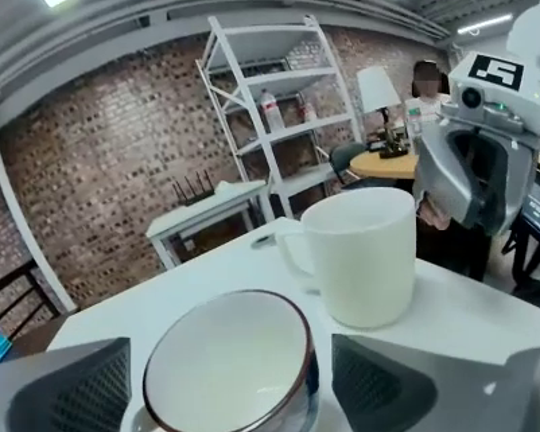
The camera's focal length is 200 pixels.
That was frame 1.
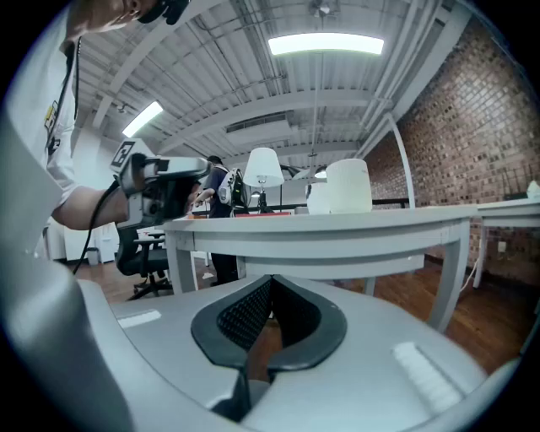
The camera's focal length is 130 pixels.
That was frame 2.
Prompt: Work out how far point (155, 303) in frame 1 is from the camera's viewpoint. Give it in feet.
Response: 0.9 feet.

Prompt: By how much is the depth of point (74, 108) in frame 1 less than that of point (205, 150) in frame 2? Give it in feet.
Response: 7.6 feet.

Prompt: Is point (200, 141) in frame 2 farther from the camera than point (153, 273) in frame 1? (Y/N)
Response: Y.

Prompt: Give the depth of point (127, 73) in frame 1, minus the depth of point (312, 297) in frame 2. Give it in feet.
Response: 4.5 feet.

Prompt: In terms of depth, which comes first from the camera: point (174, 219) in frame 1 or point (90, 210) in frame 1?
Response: Point (174, 219) in frame 1.

